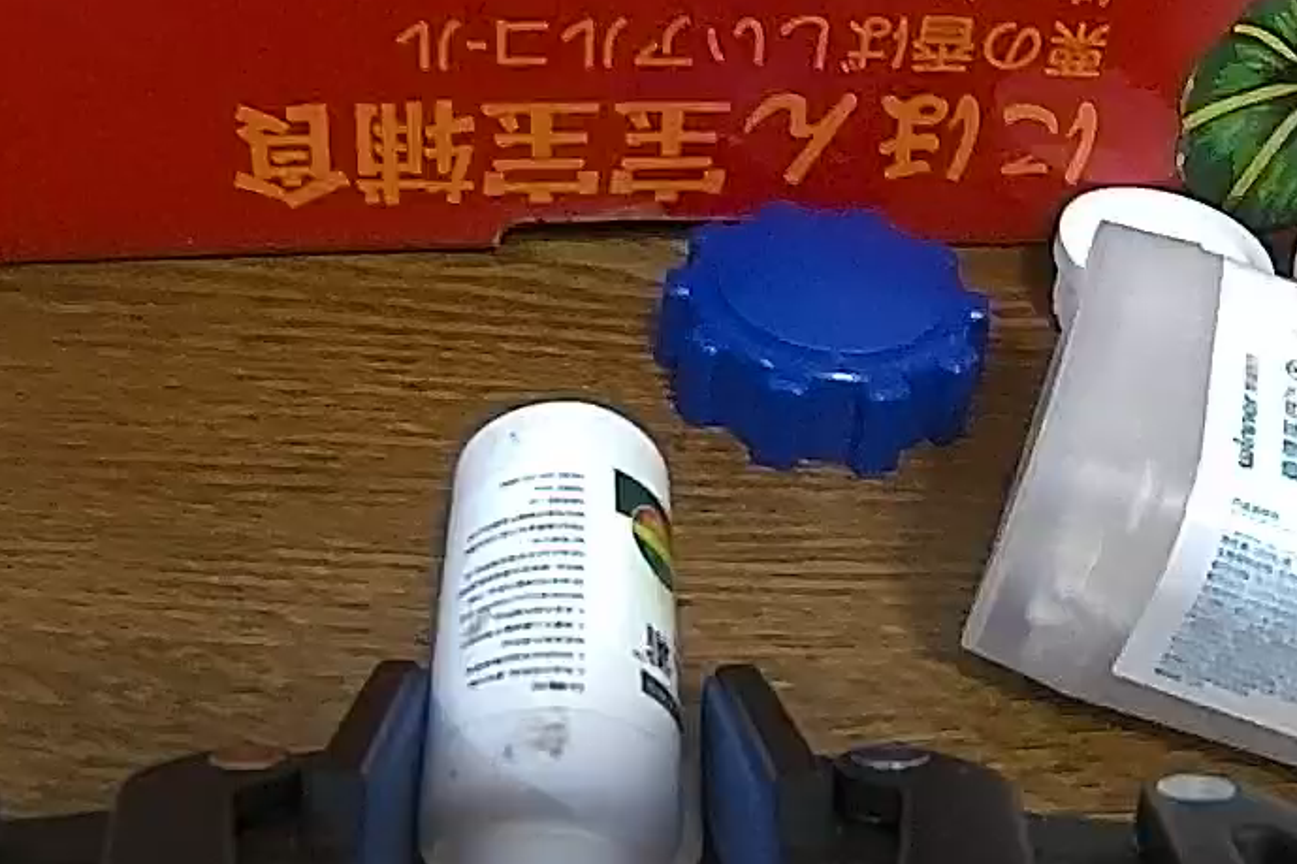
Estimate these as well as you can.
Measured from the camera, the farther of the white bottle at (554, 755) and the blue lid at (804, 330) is the blue lid.
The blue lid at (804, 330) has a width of 5.4 cm.
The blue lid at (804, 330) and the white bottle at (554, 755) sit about 9.9 cm from each other.
